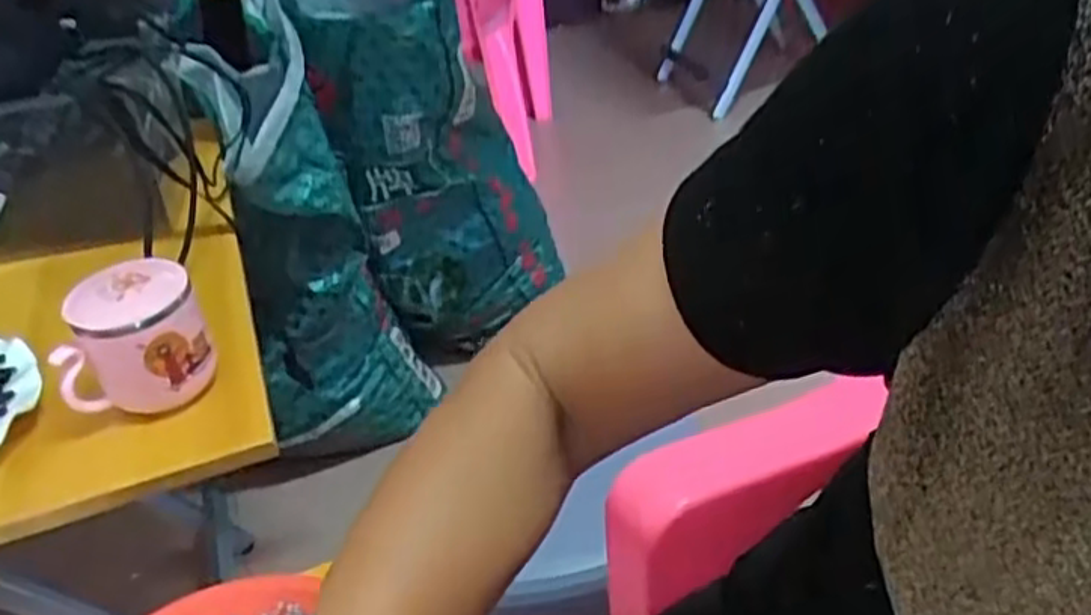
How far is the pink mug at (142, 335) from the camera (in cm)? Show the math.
Edge pixels: (48, 356), (216, 356)
Real span ≈ 11.5 cm
Span in pixels = 216 - 48 = 168 px
Focal length ≈ 920 px
Distance from the camera = focal length · real span / span in pixels = 920 · 11.5 / 168 = 63.0 cm
